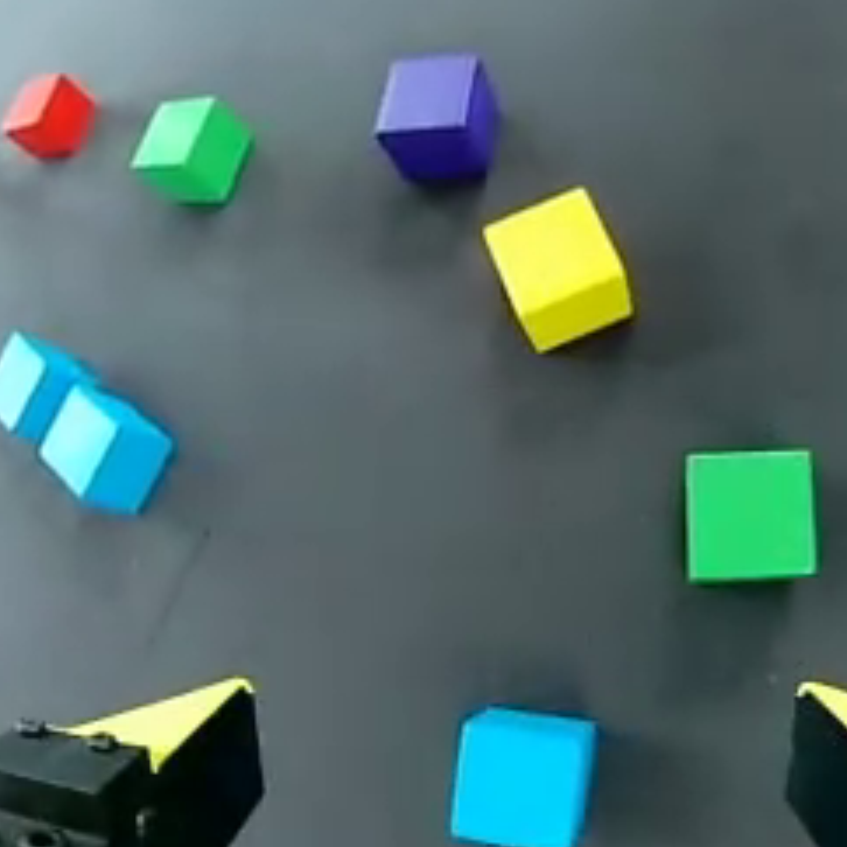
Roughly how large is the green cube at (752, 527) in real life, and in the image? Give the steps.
Physical size ≈ 3.0 cm
Opposite edges: (752, 453), (752, 579)
Size in pixels = 579 - 453 = 126 px
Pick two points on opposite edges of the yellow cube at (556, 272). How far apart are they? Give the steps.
Physical size ≈ 3.1 cm
Opposite edges: (509, 292), (615, 247)
Size in pixels = sqrt((615 - 509)^2 + (292 - 247)^2) = 115 px
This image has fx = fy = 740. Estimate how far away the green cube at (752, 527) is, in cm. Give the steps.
Depth = focal length * physical size / size in pixels = 740 * 3.0 / 126 = 17.6 cm
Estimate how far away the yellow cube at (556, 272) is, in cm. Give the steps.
Depth = focal length * physical size / size in pixels = 740 * 3.1 / 115 = 19.9 cm
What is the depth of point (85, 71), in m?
0.312
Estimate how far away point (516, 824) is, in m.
0.162
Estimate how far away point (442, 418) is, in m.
0.222
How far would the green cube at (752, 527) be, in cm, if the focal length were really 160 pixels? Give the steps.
Depth = focal length * physical size / size in pixels = 160 * 3.0 / 126 = 3.8 cm
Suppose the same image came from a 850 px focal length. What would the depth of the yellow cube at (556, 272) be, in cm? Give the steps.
Depth = focal length * physical size / size in pixels = 850 * 3.1 / 115 = 22.9 cm
